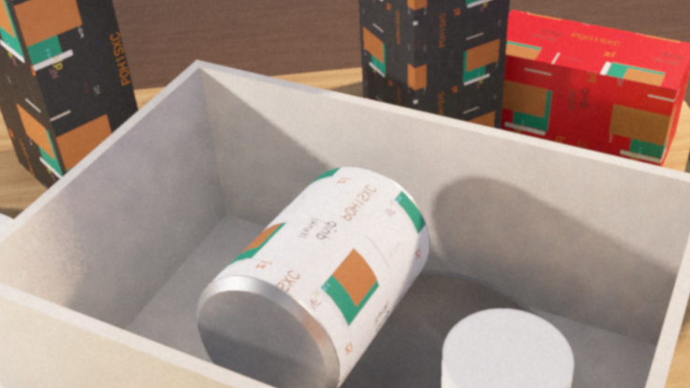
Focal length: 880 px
Tell me the distance from the viewpoint to the box @ 593,86. Reply in plain English.
Answer:
The range from the camera to the box @ 593,86 is 23.1 inches.
Estimate the camera's range to the point at 360,3. Reply in plain English.
Answer:
The point at 360,3 appears at a camera distance of 22.4 inches.
the can @ 316,284 further from lens than the point at 349,86
Yes or no?
Answer:
no
Which has the larger distance to the camera, the point at 421,149 or the point at 596,137? Reply in plain English.
Answer:
Comparing the point at 596,137 and the point at 421,149, the more distant object is the point at 596,137.
Measure the can @ 316,284 to the box @ 593,86, straight line. Reply in plain English.
Answer:
The segment joining the can @ 316,284 and the box @ 593,86 has a length of 11.6 inches.
How far off is the point at 410,303 from whoever took this picture? Reply in plain English.
Answer:
In this image, the depth of the point at 410,303 is roughly 19.6 inches.
Work out how far the point at 270,97 is from the point at 103,311. Reply in plain English.
Answer:
The point at 270,97 and the point at 103,311 sit about 6.1 inches from each other.
What is the distance between the camera and the point at 103,311? Reply in plain English.
Answer:
The point at 103,311 sits 19.7 inches from the camera.
